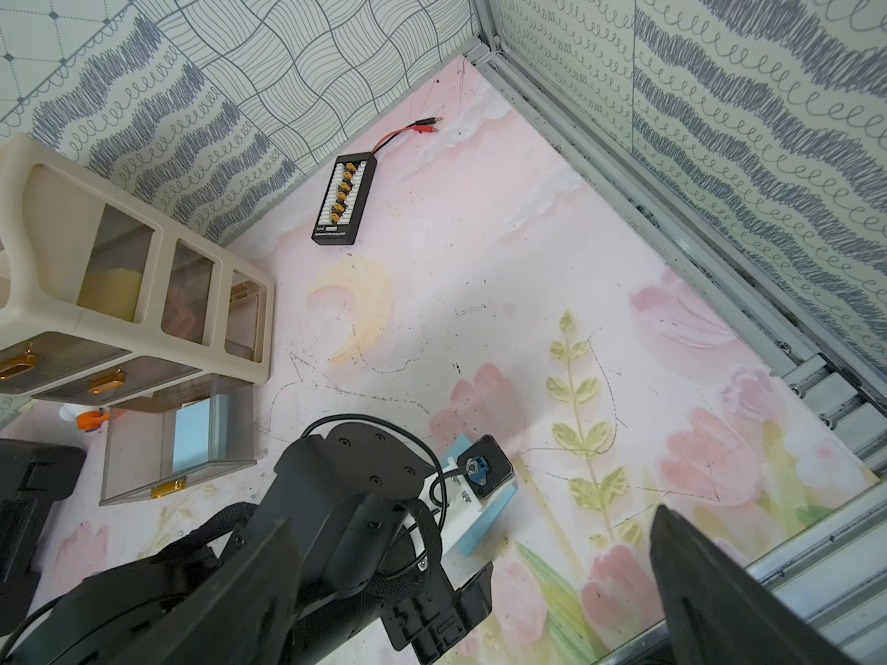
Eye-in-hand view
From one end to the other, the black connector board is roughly 5.8 in.
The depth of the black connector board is 22.0 in.
